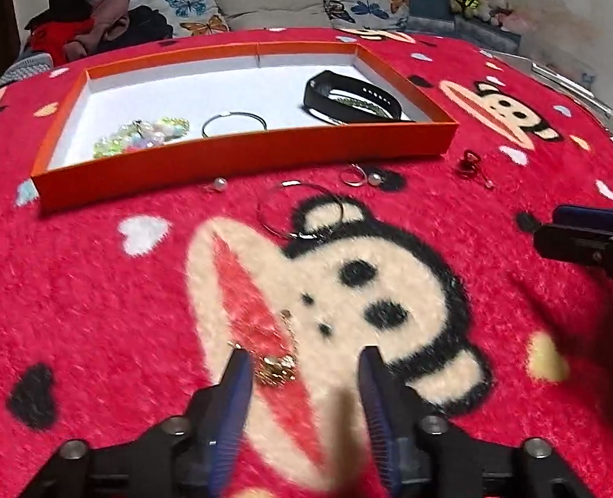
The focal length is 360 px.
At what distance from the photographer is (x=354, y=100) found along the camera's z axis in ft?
1.01

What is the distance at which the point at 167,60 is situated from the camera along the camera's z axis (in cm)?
31.2

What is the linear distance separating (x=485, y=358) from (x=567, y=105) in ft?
1.74

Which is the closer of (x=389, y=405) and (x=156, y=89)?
(x=389, y=405)

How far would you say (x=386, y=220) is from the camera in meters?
0.21

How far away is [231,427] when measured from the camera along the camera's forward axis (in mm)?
81

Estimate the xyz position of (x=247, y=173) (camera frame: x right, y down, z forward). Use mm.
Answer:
(-38, -49, 227)

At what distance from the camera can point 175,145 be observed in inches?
7.60

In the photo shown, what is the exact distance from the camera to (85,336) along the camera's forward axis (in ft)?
0.46

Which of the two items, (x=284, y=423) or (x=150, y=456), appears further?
(x=284, y=423)

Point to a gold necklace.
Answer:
(276, 364)

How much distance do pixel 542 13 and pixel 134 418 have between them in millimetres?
2528

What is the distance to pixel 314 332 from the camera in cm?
15.5

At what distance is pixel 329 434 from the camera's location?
125 millimetres

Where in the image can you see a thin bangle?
(233, 123)

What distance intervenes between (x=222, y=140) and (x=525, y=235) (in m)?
0.21

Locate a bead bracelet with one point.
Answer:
[144,132]

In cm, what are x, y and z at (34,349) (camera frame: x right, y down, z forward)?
(-13.2, 4.7, 13.2)

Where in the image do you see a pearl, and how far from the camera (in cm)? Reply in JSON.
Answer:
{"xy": [219, 185], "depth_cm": 21.2}

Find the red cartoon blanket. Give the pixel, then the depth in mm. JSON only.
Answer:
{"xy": [73, 302], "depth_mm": 152}

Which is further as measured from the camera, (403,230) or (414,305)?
(403,230)

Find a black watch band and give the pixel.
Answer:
(352, 93)

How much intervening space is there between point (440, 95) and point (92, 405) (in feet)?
1.39
